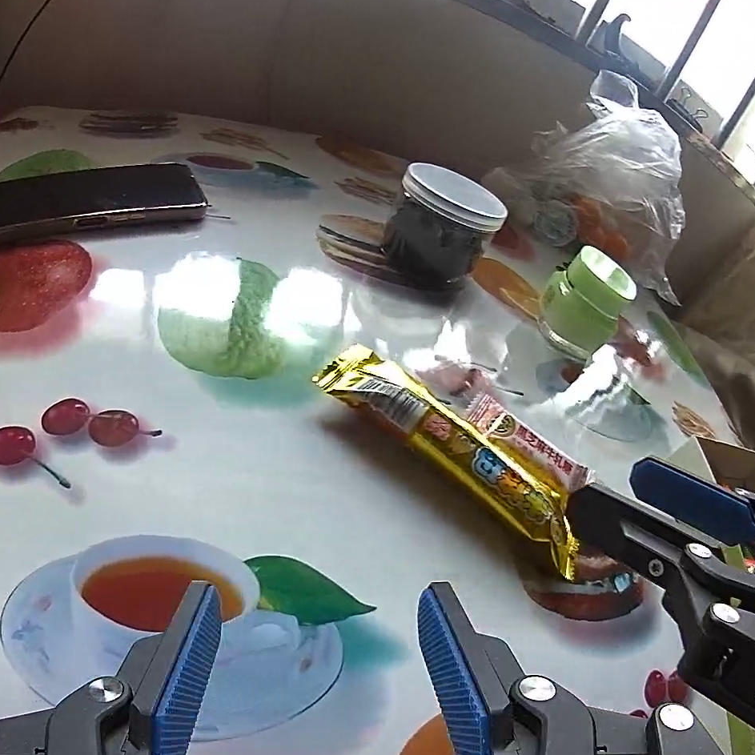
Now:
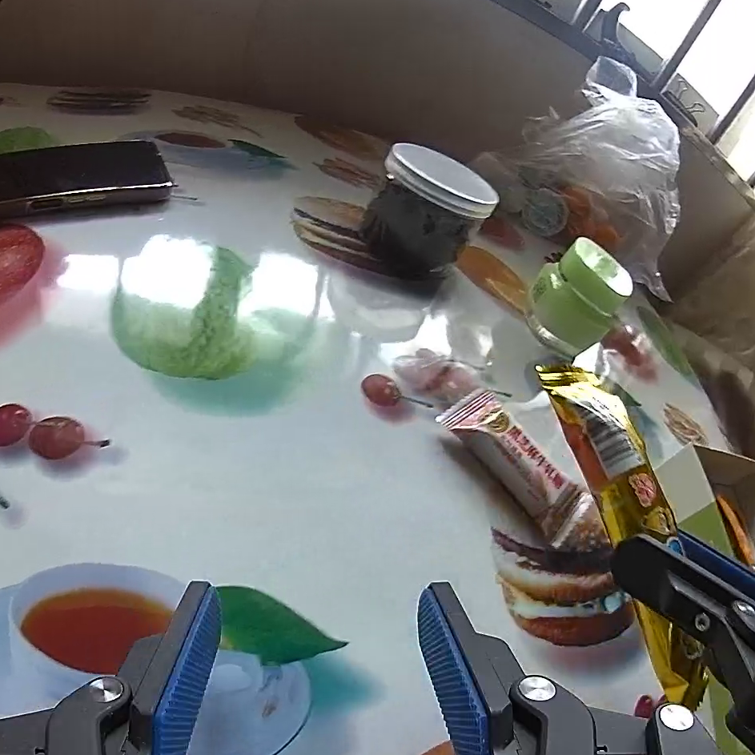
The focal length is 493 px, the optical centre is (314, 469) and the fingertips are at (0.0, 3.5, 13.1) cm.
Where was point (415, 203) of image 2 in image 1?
[431, 218]
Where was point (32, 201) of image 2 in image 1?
[77, 219]
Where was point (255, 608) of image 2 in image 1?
[292, 575]
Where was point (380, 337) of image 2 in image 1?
[403, 344]
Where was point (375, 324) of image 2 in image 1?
[398, 332]
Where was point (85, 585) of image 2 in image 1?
[141, 554]
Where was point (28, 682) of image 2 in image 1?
[87, 640]
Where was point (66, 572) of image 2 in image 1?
[123, 543]
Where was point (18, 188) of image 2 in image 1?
[61, 206]
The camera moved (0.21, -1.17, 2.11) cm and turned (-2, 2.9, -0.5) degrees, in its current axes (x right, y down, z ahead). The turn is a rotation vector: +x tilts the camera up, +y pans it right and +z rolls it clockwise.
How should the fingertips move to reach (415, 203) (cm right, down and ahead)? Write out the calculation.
Same point in image 1: (431, 218)
Lens distortion: too large to triangulate
Depth ≈ 24.3 cm
Right of the camera ≈ 5.7 cm
Down from the camera ≈ -14.9 cm
Offset = (right, down, depth) − fingertips = (5.7, -14.9, 24.3) − (0.0, 3.5, 13.1) = (5.7, -18.4, 11.2) cm
If I closed now, would that point be between the fingertips? no
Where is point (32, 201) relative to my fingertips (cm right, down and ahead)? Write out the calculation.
Same point in image 1: (77, 219)
Lens distortion: too large to triangulate
Depth ≈ 19.8 cm
Right of the camera ≈ -14.7 cm
Down from the camera ≈ -14.0 cm
Offset = (right, down, depth) − fingertips = (-14.7, -14.0, 19.8) − (0.0, 3.5, 13.1) = (-14.7, -17.5, 6.7) cm
If I closed now, would that point be between the fingertips? no
